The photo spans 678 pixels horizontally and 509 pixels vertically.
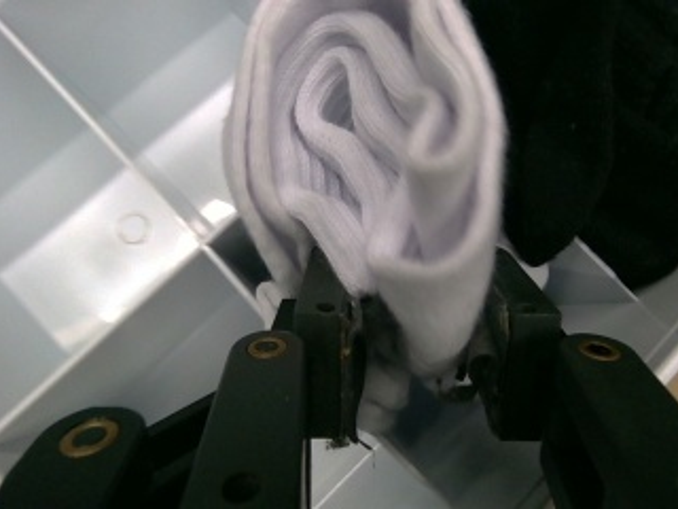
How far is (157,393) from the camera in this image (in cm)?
15.1

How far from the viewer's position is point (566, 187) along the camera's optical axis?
90 millimetres

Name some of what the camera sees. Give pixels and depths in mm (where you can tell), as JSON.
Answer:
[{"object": "black sock", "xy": [607, 136], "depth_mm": 86}, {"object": "rolled white sock", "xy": [376, 160]}]

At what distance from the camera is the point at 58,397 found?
107mm

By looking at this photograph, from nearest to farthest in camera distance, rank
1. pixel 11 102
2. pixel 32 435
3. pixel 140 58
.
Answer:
1. pixel 32 435
2. pixel 11 102
3. pixel 140 58

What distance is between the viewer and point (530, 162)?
9.5 cm

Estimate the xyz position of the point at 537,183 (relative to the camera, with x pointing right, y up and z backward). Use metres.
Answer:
(0.041, 0.015, -0.093)

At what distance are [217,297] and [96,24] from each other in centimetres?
8.6

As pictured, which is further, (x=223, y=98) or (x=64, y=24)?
(x=223, y=98)

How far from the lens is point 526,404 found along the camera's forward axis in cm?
6.9

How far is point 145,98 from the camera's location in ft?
0.548

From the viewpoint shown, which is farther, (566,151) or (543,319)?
(566,151)

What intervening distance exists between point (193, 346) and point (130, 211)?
0.170 feet

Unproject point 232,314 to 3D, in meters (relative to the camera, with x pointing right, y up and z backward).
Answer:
(-0.035, -0.020, -0.154)

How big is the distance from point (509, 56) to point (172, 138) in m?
0.116

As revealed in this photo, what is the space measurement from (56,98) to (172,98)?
3.6 cm

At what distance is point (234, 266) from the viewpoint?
0.115 metres

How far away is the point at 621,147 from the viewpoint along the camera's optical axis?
8.8 cm
